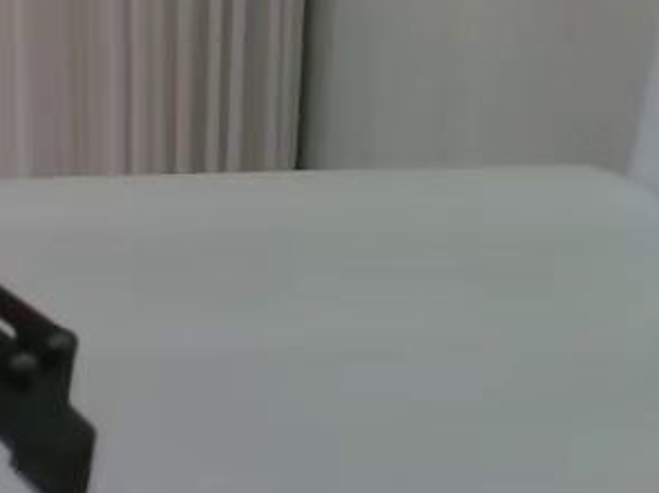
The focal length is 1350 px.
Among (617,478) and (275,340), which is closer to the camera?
(617,478)

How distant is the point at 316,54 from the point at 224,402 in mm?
1025

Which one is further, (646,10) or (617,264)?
(646,10)

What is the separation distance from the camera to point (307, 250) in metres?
0.61

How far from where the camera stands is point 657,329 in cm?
55.7

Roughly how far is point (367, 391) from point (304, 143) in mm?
1050

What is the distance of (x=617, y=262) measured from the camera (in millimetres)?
627

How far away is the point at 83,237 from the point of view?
60.9cm

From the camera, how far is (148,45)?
1.42 metres

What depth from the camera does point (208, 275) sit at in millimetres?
577

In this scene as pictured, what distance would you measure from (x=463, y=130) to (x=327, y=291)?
0.54m

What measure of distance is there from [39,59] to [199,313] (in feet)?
3.01

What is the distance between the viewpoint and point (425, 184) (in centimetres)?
71.7

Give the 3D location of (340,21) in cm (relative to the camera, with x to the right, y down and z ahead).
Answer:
(1.1, -22.9, 138.1)

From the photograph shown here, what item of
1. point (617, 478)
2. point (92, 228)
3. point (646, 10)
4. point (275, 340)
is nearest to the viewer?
point (617, 478)

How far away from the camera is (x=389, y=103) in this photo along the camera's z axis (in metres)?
1.25

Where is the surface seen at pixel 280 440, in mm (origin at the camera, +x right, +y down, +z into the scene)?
(-16, 65, 449)

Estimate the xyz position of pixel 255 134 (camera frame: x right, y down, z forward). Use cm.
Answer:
(-8.1, -12.3, 149.0)

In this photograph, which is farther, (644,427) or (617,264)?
(617,264)

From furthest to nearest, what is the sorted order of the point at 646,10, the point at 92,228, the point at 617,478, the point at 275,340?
the point at 646,10, the point at 92,228, the point at 275,340, the point at 617,478

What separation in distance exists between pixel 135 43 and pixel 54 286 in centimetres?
89.4

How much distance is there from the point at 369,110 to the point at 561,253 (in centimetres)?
69.4

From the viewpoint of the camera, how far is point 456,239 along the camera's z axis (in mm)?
640
